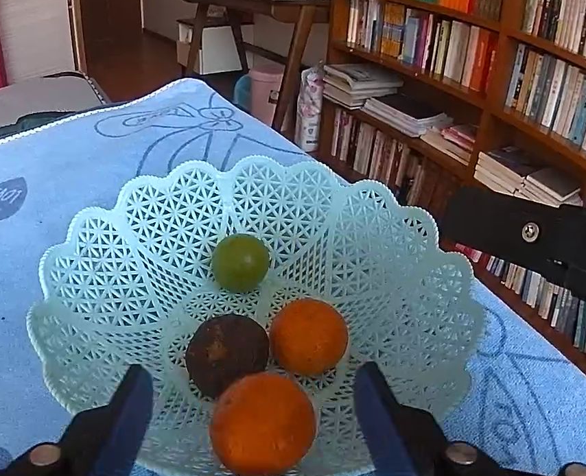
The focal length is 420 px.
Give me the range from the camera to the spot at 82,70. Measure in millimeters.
about 2895 millimeters

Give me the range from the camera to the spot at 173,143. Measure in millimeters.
about 404 millimeters

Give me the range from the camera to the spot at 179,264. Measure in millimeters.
about 259 millimeters

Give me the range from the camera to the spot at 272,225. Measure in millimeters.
about 283 millimeters

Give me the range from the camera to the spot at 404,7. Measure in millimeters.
about 1389 millimeters

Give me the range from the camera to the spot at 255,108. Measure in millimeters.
about 2217 millimeters

